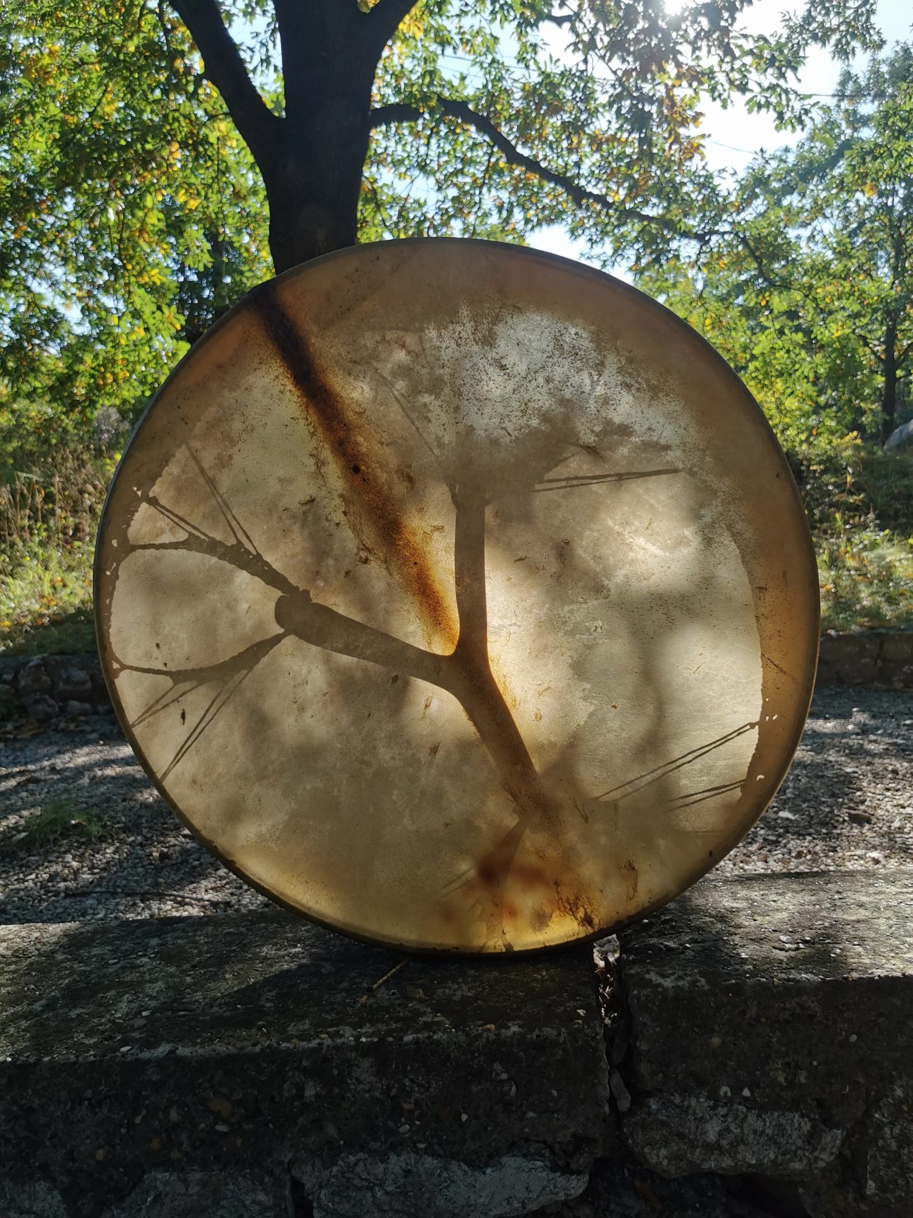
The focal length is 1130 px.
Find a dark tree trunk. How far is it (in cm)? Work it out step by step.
Pixel: (318, 179)
Opposite edges: (286, 269), (347, 89)
Span in the image = √((347 - 286)² + (269 - 89)²) = 190 px
Actual span ≈ 70.4 cm
Depth = focal length × actual span / span in the image = 1130 × 70.4 / 190 = 418.7 cm
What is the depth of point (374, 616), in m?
1.897
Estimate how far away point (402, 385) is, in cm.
187.9
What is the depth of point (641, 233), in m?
5.705
